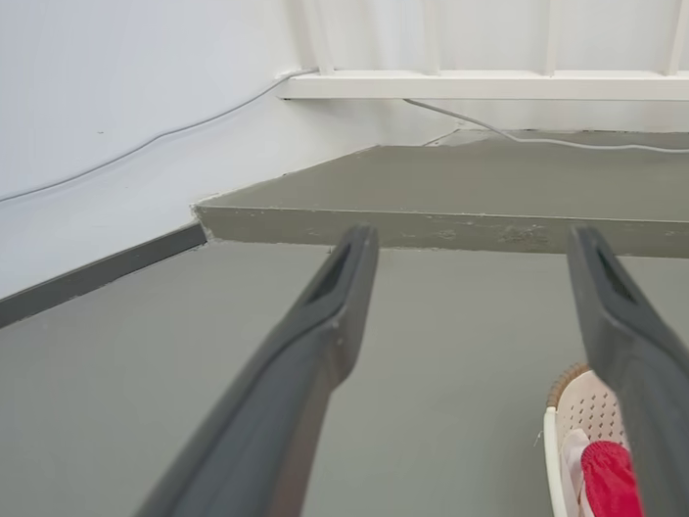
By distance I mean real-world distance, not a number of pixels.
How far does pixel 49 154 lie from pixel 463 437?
712mm

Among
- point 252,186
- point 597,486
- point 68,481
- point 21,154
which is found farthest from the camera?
point 252,186

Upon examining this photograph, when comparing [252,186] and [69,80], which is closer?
[69,80]

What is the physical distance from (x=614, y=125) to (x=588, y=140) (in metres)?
0.105

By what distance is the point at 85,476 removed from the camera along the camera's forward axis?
0.647 meters

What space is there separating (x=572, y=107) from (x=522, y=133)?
0.125 meters

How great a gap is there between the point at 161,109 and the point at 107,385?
0.414 meters

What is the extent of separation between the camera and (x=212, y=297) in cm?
85.0

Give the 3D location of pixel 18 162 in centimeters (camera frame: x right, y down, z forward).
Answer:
(-46.2, -14.2, 78.3)

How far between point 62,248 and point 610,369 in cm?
94.4

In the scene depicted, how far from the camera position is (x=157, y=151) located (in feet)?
2.784

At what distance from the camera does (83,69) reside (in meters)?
0.745

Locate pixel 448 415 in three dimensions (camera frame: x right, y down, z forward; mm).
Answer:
(128, 193, 592)

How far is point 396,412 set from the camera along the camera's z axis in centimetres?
61.4

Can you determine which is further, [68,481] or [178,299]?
[178,299]

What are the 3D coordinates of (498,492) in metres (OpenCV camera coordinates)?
(0.164, 0.251, 0.511)

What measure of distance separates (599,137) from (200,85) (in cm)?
76.3

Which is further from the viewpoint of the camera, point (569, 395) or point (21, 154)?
point (21, 154)

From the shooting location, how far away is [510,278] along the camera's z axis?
74.2cm

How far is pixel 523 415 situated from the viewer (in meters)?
0.566

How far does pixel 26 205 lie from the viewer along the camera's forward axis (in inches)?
32.34

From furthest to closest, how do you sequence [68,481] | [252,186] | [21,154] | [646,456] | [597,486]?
[252,186], [21,154], [68,481], [597,486], [646,456]

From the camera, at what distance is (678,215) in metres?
0.669
